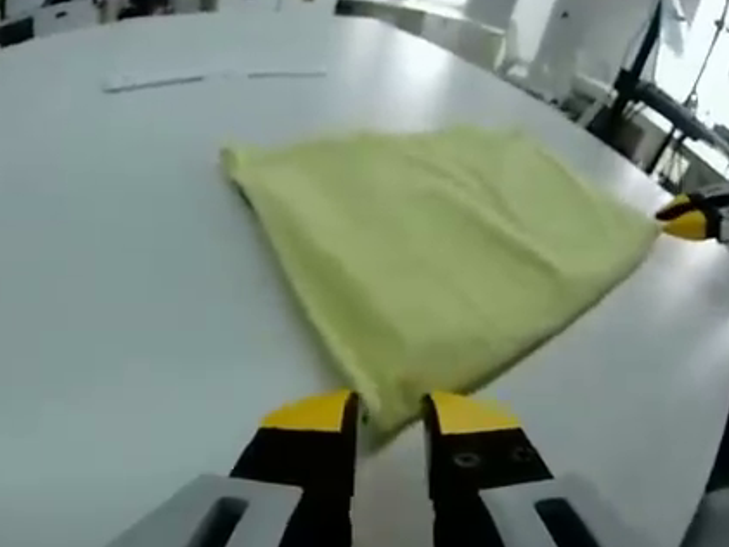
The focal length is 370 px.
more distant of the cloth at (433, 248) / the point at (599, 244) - The point at (599, 244)
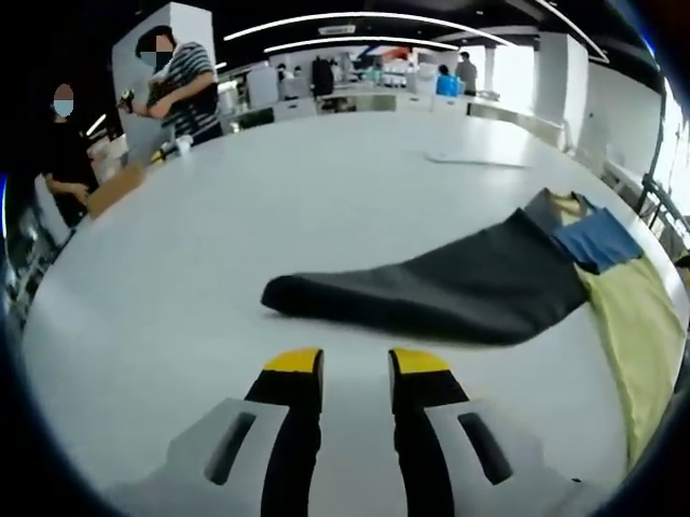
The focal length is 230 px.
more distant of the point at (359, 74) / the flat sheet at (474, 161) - The point at (359, 74)
